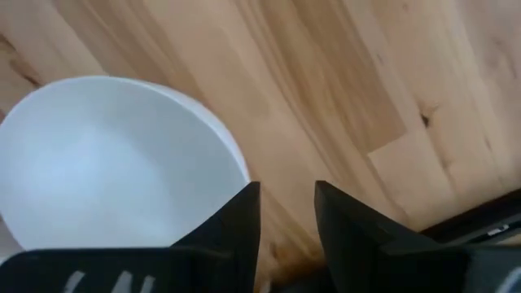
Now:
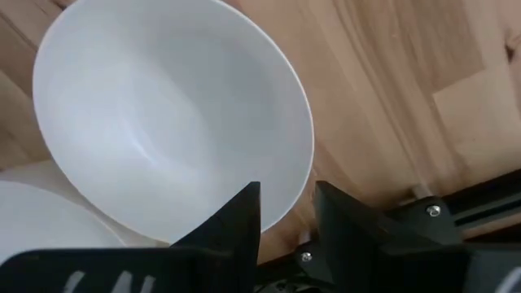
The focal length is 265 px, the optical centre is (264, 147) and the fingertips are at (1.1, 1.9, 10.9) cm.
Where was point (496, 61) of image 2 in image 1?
[415, 126]
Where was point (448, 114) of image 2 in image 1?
[384, 171]
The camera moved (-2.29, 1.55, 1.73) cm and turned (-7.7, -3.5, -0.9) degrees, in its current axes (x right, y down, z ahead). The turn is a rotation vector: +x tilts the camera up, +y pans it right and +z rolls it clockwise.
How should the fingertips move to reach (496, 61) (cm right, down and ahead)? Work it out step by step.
Match in image 1: (415, 126)
Lens distortion: small
Corrected for the turn = (415, 126) rotated by (7.7, 3.5, 0.9) degrees = (441, 91)
Disparity in x = 441 - 496 = -55 px
Pixels from centre = 441 - 264 = 177 px
Depth = (focal length × move right - pixels from centre × move ahead) / disparity = (265 × (-2.29) - 177 × 1.73) / (-55) = (-606.85 - 306.21) / (-55) = -913.06 / (-55) = 16.6 cm
Right of the camera ≈ 14.7 cm
Down from the camera ≈ -5.5 cm
From the fingertips = (right, down, depth) - fingertips = (14.7, -5.5, 16.6) - (1.1, 1.9, 10.9) = (13.6, -7.4, 5.7) cm
Between the fingers? no
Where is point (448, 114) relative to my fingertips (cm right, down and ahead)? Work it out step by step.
Match in image 1: (384, 171)
Lens distortion: small
Corrected for the turn = (384, 171) rotated by (7.7, 3.5, 0.9) degrees = (403, 138)
Disparity in x = 403 - 448 = -45 px
Pixels from centre = 403 - 264 = 139 px
Depth = (focal length × move right - pixels from centre × move ahead) / disparity = (265 × (-2.29) - 139 × 1.73) / (-45) = (-606.85 - 240.47) / (-45) = -847.32 / (-45) = 18.8 cm
Right of the camera ≈ 13.2 cm
Down from the camera ≈ -2.4 cm
From the fingertips = (right, down, depth) - fingertips = (13.2, -2.4, 18.8) - (1.1, 1.9, 10.9) = (12.1, -4.3, 7.9) cm
Between the fingers? no
